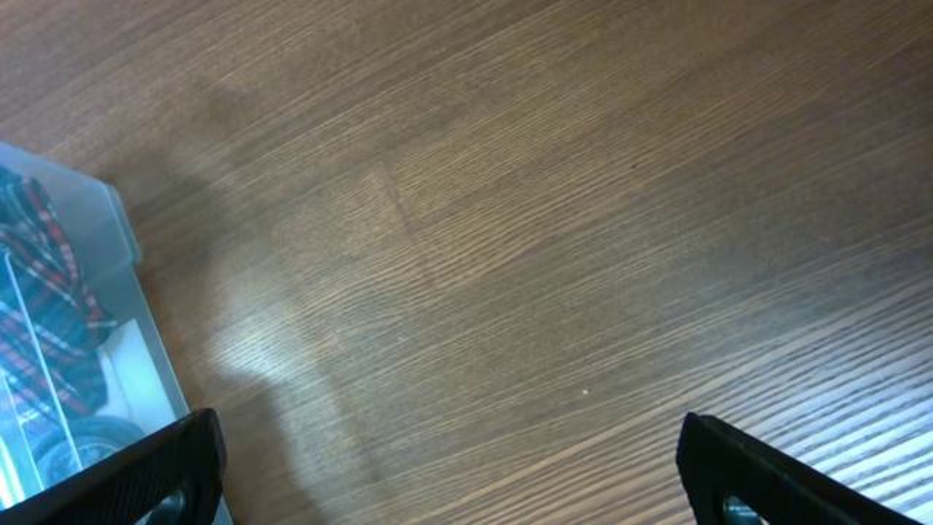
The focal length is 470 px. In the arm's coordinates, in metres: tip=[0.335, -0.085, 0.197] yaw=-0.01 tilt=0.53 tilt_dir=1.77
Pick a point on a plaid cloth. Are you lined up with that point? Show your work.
Plaid cloth: pixel (73, 323)
Where the gripper would land: (503, 344)
Error right in the picture: about -0.248 m
Error up in the picture: about 0.013 m
Picture right, in the arm's axes = (cos(yaw), sin(yaw)) = (cos(-0.01), sin(-0.01)) = (1.000, -0.010)
Picture up, in the arm's axes = (-sin(yaw), cos(yaw)) = (0.010, 1.000)
Move = error right * picture right + error up * picture up = -0.248 * (1.000, -0.010) + 0.013 * (0.010, 1.000) = (-0.248, 0.015) m
Target = tip + move = (0.335, -0.085) + (-0.248, 0.015) = (0.087, -0.070) m
Distance to move = sqrt((-0.248)^2 + 0.015^2) = 0.248 m
Lined up (within 0.02 m)? 0.248 >= 0.02, so no
